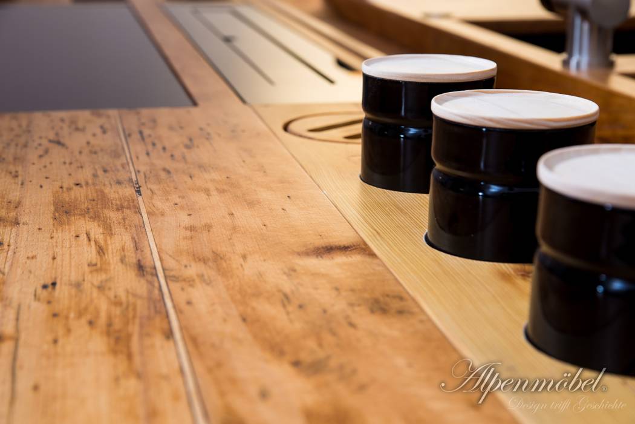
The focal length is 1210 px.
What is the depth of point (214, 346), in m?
0.615
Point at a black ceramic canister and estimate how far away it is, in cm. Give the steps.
Position in the image: (496, 167)
Edges: (452, 254), (536, 92)
Span in pixels = √((536 - 452)² + (254 - 92)²) = 182 px
Physical span ≈ 10.4 cm
Depth = focal length · physical span / span in pixels = 1210 · 10.4 / 182 = 69.1 cm
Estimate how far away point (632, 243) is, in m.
0.563
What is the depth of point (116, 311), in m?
0.655
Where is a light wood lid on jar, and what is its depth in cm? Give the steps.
Position in the image: (515, 108)
Edges: (431, 106), (599, 112)
Span in pixels = √((599 - 431)² + (112 - 106)²) = 168 px
Physical span ≈ 9.7 cm
Depth = focal length · physical span / span in pixels = 1210 · 9.7 / 168 = 69.9 cm
